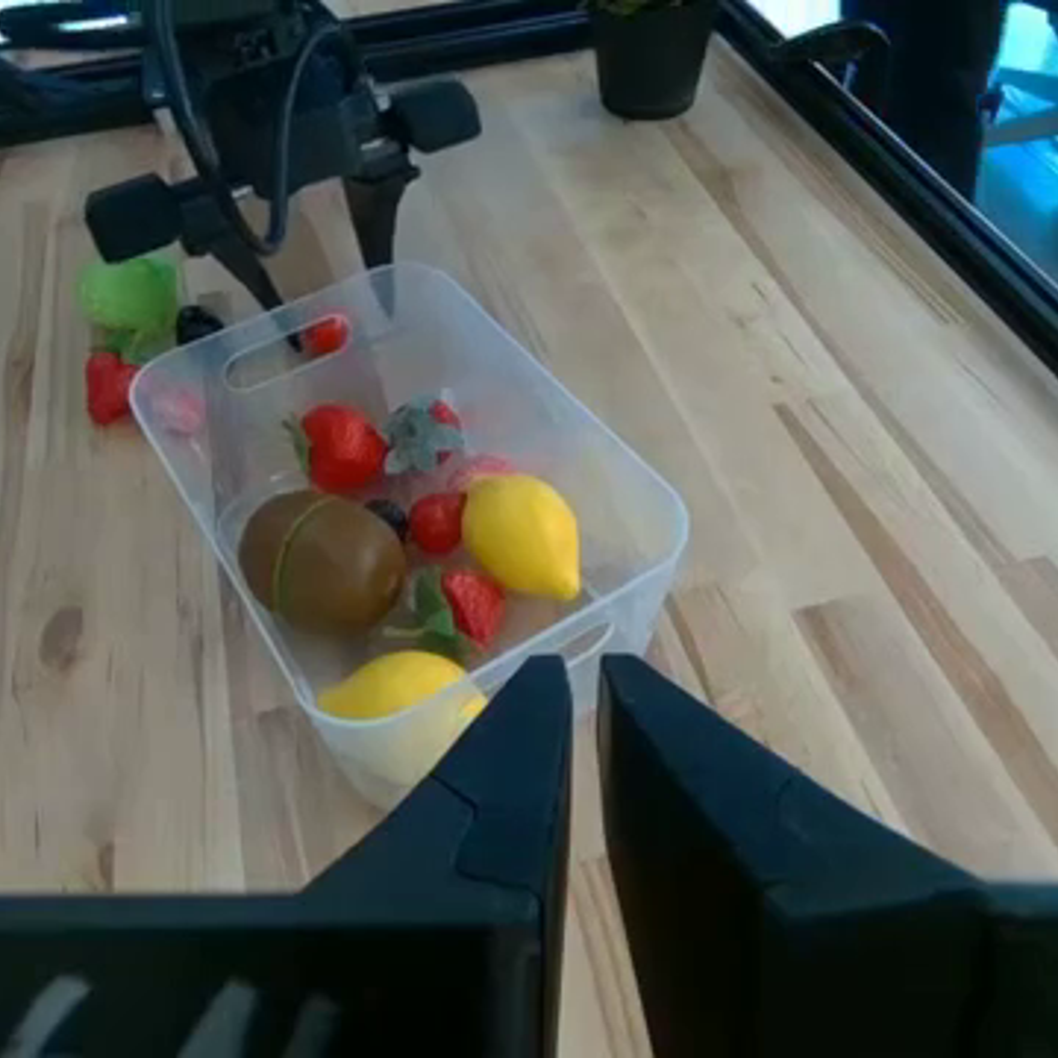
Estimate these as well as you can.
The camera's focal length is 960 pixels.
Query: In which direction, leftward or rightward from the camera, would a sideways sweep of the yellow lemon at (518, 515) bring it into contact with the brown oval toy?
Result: Leftward
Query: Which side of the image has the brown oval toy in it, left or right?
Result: Left
